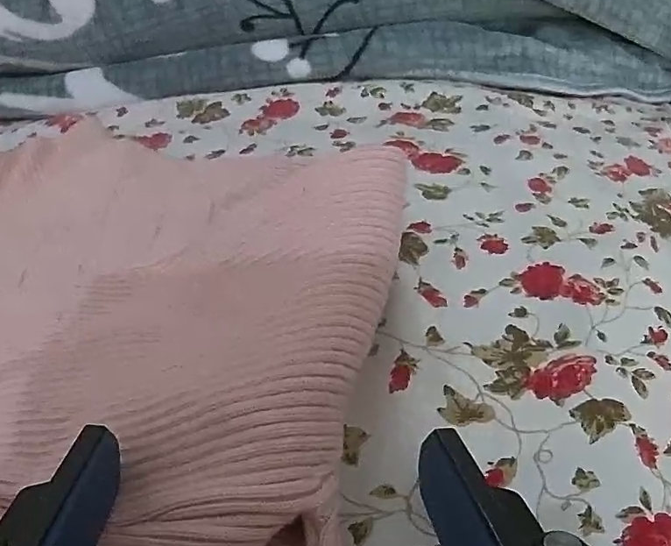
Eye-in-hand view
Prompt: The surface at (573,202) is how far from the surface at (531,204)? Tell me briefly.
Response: Close to 0.023 meters.

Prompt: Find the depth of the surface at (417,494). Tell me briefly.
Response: Depth: 0.123 meters.

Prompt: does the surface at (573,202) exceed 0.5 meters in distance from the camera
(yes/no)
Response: No.

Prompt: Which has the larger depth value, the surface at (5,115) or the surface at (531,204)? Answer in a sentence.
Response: It's the surface at (5,115).

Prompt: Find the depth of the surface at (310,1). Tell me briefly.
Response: Close to 0.299 meters.

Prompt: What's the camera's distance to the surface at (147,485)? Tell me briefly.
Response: Depth: 0.105 meters.

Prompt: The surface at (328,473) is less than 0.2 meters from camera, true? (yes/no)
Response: Yes.

